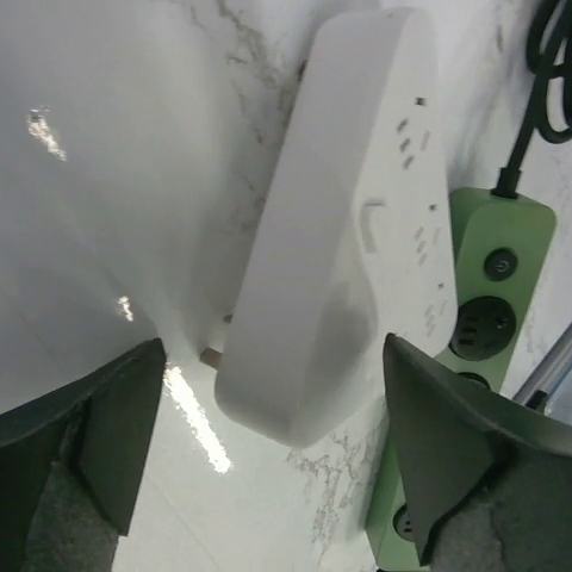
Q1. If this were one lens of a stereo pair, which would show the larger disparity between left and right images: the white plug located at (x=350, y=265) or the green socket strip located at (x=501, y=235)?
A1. the white plug

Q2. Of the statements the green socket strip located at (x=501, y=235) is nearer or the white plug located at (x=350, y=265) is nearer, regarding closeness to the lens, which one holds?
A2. the white plug is nearer

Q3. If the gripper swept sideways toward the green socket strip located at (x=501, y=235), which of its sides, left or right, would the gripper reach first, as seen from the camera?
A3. left

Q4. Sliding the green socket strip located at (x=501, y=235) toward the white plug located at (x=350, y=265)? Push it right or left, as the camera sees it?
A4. left

